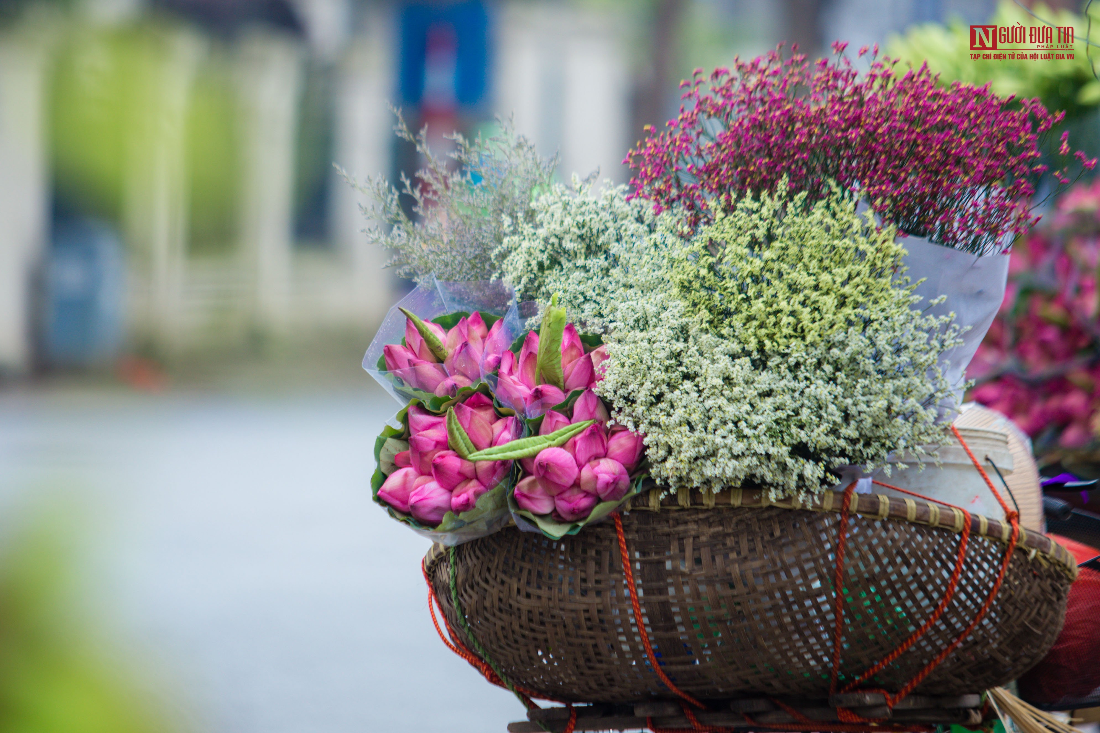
- camera range to the white flower bunch located at 779,352: 1.217 m
- range to the woven bamboo basket located at 755,599: 1.195 m
- distance camera to the spot at 863,361: 1.193 m
- camera-to-spot at 758,262 distance: 1.217 m
- the spot at 878,405 depth value: 1.176 m
